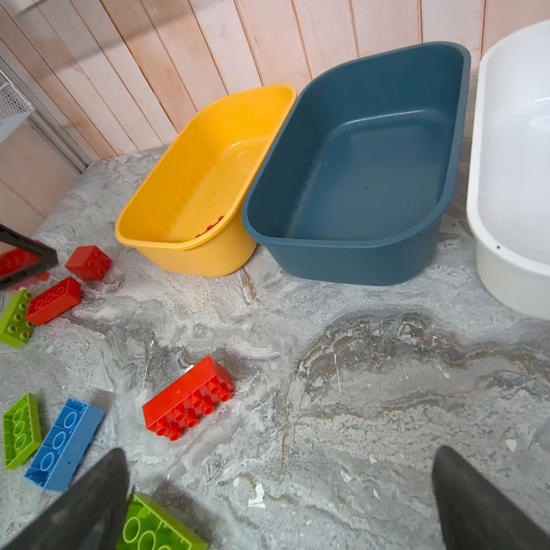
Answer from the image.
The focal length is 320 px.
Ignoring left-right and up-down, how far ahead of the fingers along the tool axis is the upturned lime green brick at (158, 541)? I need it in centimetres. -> 5.5 centimetres
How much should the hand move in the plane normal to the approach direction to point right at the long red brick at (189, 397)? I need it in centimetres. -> left: 7.4 centimetres, then down: 9.9 centimetres
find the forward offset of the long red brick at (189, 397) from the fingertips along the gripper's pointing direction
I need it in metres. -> 0.125 metres
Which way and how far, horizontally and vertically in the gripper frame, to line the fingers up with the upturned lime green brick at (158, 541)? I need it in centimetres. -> left: 8.1 centimetres, then down: 14.6 centimetres
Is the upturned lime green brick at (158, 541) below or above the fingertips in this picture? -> below
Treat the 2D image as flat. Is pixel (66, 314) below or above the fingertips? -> above
